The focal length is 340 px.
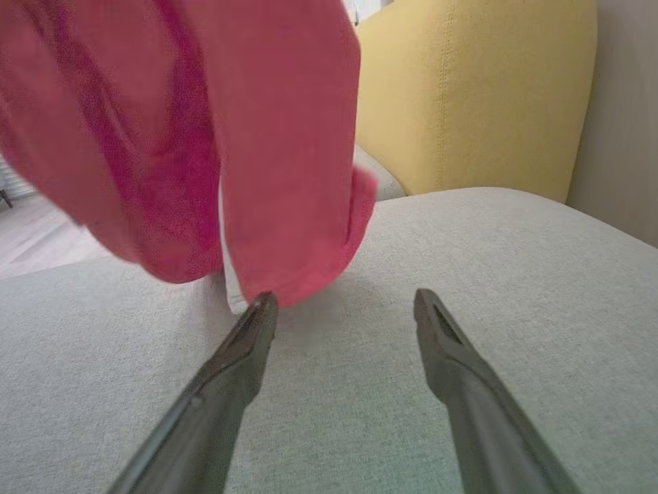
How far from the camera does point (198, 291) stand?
0.320 meters

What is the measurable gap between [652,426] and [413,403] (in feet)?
0.436

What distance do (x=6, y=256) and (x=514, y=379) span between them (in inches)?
86.91

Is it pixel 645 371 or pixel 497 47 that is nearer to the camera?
pixel 645 371

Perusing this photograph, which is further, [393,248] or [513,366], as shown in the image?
[393,248]

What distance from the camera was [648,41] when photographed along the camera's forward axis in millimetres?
503

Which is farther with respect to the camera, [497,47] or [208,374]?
[497,47]

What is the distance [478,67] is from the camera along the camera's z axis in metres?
0.550

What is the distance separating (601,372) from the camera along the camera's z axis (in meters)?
0.201

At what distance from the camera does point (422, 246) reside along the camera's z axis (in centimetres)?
35.4

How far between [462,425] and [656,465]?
18.1 centimetres

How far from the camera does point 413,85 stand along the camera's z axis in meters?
0.640

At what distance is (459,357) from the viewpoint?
0.078 metres

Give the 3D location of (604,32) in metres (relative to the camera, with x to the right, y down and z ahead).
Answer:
(0.475, -0.371, 0.575)

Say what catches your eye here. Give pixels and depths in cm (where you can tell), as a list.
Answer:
- garment (175,137)
- yellow back cushion (470,89): 56.4 cm

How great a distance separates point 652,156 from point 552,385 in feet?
1.815

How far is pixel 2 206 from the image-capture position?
257.2cm

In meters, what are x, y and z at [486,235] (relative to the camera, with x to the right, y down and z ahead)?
(0.171, -0.012, 0.362)
